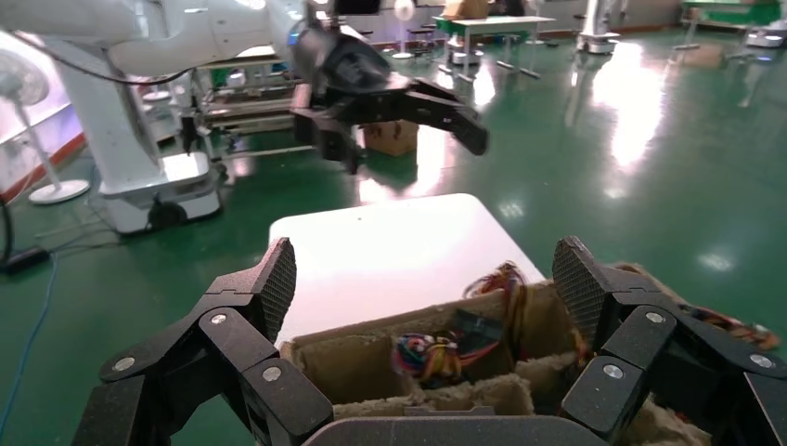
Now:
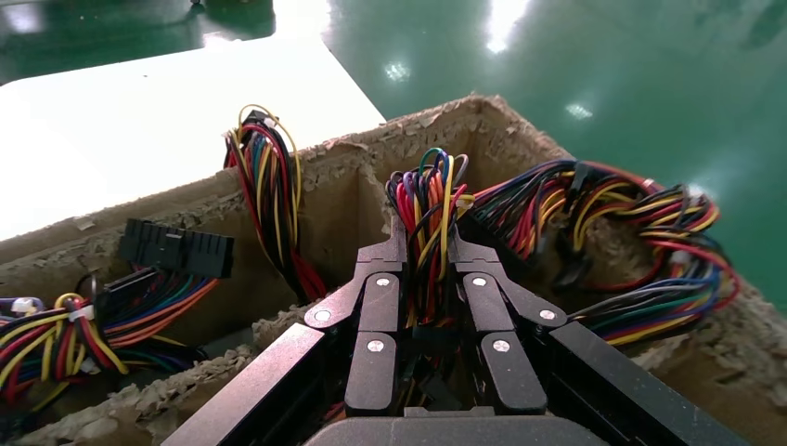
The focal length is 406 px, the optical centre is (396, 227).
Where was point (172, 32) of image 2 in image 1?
[341, 176]
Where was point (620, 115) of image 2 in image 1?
[760, 272]
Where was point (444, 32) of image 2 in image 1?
[565, 185]
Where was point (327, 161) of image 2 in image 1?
[543, 291]
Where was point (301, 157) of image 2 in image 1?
[532, 288]
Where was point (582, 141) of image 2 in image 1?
[715, 292]
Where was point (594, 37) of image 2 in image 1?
[722, 194]
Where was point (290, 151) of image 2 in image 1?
[526, 285]
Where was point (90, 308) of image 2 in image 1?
[455, 344]
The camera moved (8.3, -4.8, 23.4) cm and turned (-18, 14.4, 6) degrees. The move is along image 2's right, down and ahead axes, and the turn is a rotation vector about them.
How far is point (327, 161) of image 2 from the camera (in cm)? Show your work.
Match in image 1: (543, 291)
Lens distortion: small
With the camera's turn undone = (543, 291) rotated by (18, -14.4, -6) degrees = (434, 152)
Disparity in x = 434 − 327 = 107 px
Pixels from centre = 434 − 396 = 38 px
Depth = (focal length × move right − pixels from centre × move ahead) / disparity = (406 × 8.3 − 38 × 23.4) / 107 = (3369.8 − 889.2) / 107 = 2480.6 / 107 = 23.2 cm
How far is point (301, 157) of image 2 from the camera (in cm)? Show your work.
Match in image 1: (532, 288)
Lens distortion: small
With the camera's turn undone = (532, 288) rotated by (18, -14.4, -6) degrees = (424, 150)
Disparity in x = 424 − 301 = 123 px
Pixels from centre = 424 − 396 = 28 px
Depth = (focal length × move right − pixels from centre × move ahead) / disparity = (406 × 8.3 − 28 × 23.4) / 123 = (3369.8 − 655.2) / 123 = 2714.6 / 123 = 22.1 cm
